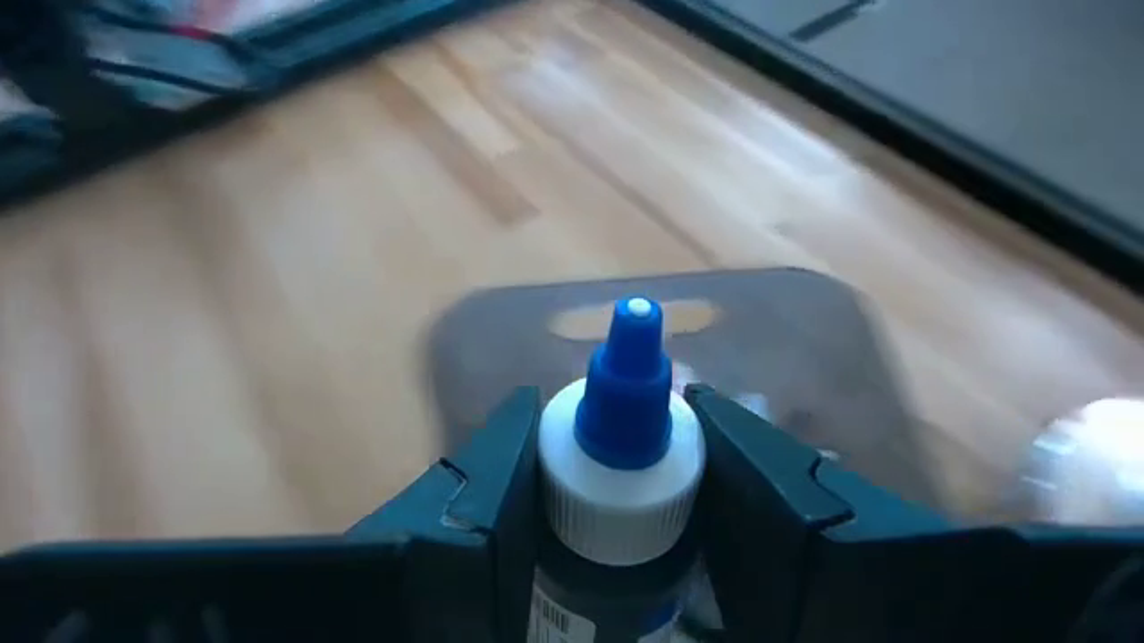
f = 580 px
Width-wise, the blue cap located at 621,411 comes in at 0.5 inches.
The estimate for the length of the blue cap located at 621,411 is 1.0 inches.
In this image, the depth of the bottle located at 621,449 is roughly 3.3 inches.
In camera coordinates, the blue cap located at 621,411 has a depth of 3.2 inches.
